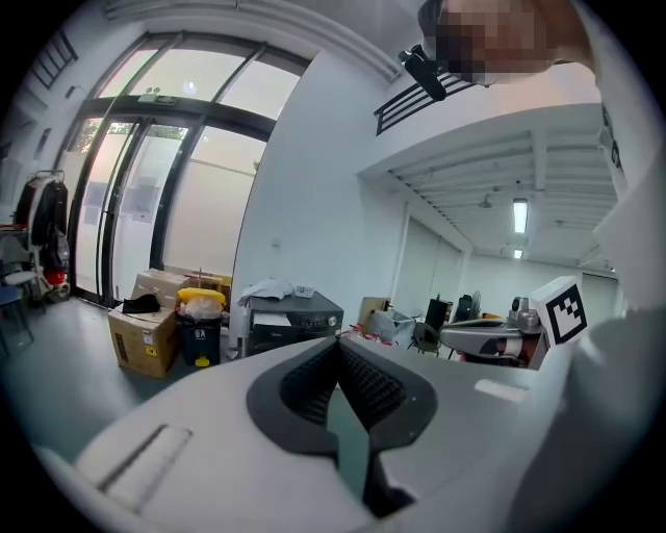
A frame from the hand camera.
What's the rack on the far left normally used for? Hanging clothes
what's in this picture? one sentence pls A fisheye wrist-camera view of a bright white-walled room, with dark gripper jaws in front and a person leaning in at the top right.
Estimate the distance that separates the yellow bag at <197, 295> and the point at <291, 316>. Use metres. 0.86 m.
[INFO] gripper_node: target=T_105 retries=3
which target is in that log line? T_105
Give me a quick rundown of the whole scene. It's a wide fisheye shot of a high-ceilinged white room with tall dark-framed glass doors on the left. Cardboard boxes, a bin and a dark boxy unit sit along the wall, and a cluttered work area is visible further back on the right. A person with a blurred face is at the top right, and black textured gripper jaws are in the foreground.
